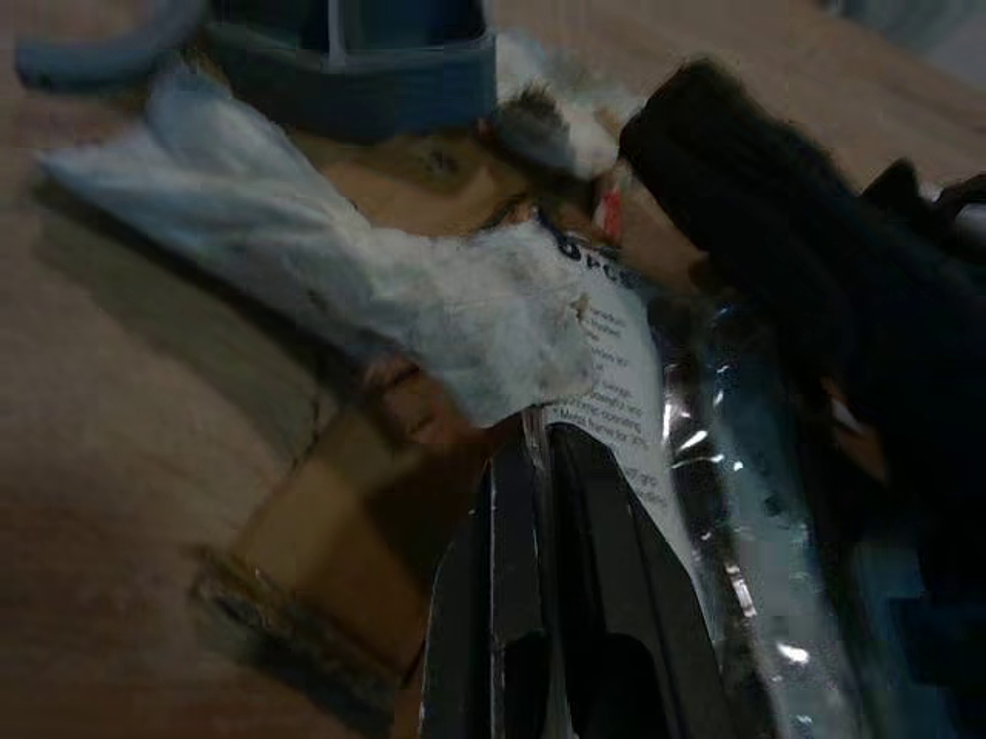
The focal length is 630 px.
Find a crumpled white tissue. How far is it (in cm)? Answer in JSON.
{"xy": [385, 293], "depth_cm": 11.3}
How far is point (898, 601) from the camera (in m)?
0.129
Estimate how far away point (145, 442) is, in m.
0.123
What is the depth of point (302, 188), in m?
0.124
